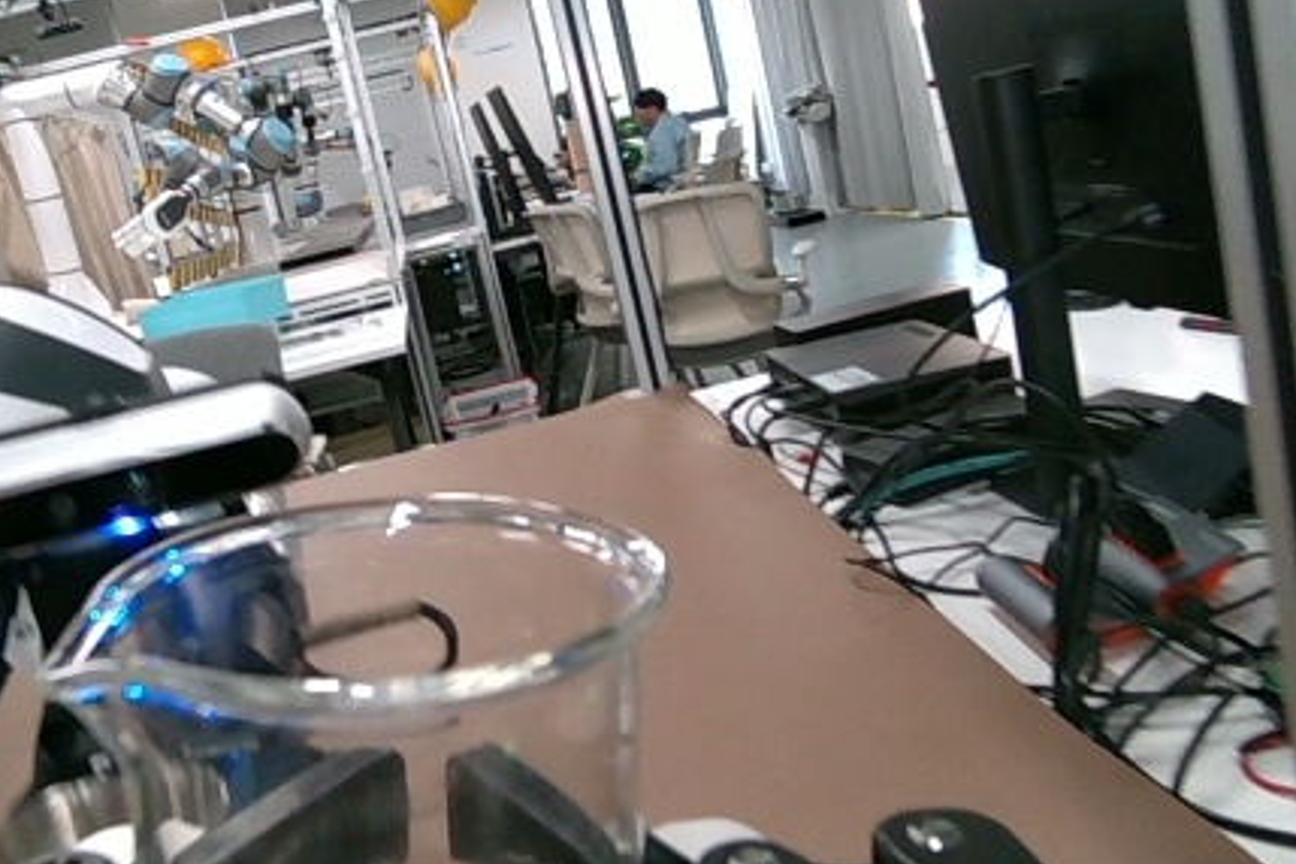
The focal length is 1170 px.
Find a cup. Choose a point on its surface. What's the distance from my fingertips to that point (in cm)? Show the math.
Where the fingertips would meet: at (437, 754), depth ≈ 16.4 cm
Cup: at (364, 708), depth ≈ 9.2 cm
Forward = object depth - fingertip depth = 9.2 - 16.4 = -7.2 cm
Right of the fingertips ≈ -0.1 cm
Down from the fingertips ≈ -3.0 cm
Total distance = √(forward² + right² + down²) = √((-7.2)² + (-0.1)² + (-3.0)²) = 7.8 cm
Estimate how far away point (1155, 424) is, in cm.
85.2
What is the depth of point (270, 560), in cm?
13.5
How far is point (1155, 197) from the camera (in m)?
0.782
